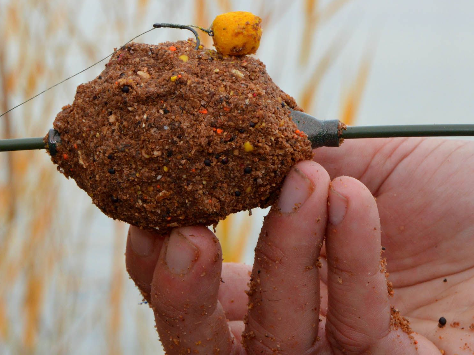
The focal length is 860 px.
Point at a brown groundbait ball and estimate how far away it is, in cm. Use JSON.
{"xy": [179, 136], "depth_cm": 21.4}
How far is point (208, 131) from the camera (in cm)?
21.3
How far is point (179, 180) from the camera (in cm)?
21.5
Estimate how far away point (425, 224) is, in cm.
26.6
